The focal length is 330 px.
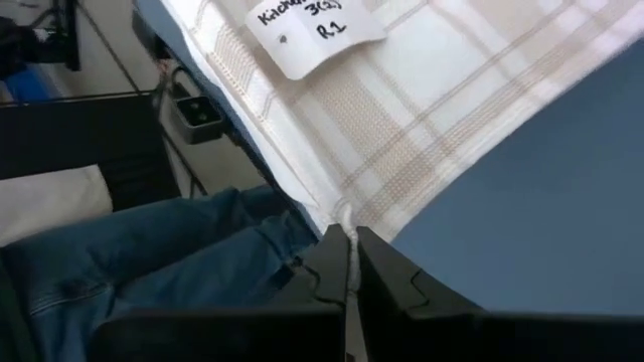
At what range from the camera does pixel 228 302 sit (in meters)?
0.76

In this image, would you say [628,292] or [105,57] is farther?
[105,57]

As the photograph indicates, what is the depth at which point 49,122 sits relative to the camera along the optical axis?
2123 millimetres

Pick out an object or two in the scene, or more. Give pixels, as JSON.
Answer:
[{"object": "white handwritten tag", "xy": [314, 32]}]

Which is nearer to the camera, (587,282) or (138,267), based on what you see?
(587,282)

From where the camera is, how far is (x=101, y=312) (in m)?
0.64

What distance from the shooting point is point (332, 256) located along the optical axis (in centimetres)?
8.0

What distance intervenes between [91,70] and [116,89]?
1.333 feet

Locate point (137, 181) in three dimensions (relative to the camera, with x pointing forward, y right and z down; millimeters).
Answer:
(2271, -1301, -12)

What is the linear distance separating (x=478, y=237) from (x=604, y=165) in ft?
0.27

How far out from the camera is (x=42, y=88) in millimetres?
2960

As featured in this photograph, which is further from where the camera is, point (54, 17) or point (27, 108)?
point (27, 108)

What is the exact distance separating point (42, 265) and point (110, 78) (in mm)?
2540

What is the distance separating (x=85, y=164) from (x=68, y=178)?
0.16m

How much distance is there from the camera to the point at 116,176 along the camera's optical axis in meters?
2.21

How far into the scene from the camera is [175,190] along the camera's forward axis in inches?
94.43

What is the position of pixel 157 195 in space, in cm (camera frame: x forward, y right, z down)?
(230.5, -117.5, 8.8)

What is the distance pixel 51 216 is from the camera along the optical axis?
5.870 ft
